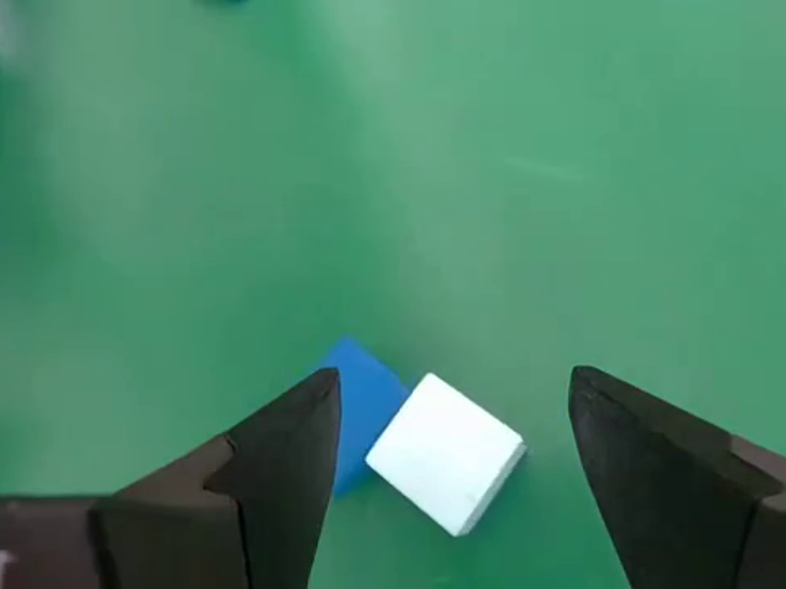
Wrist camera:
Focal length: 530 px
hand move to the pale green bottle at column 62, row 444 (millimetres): No pale green bottle visible.
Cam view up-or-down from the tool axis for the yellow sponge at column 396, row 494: No yellow sponge in view.
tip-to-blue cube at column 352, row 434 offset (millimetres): left by 25, then down by 34, then forward by 33
